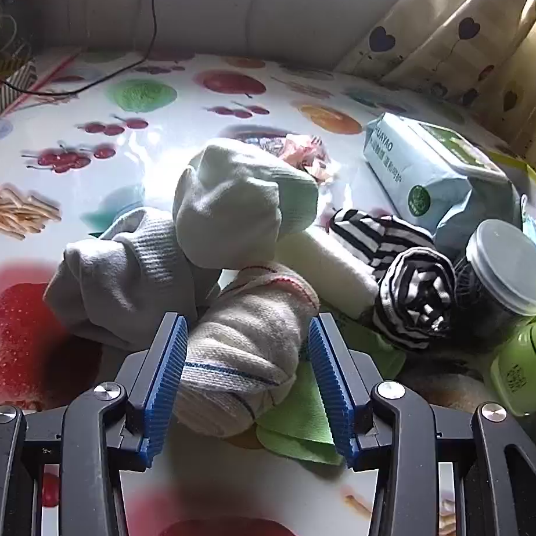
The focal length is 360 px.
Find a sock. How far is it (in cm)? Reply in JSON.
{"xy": [238, 197], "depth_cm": 15.7}
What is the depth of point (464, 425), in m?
0.065
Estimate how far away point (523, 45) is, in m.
0.502
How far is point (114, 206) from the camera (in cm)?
24.4
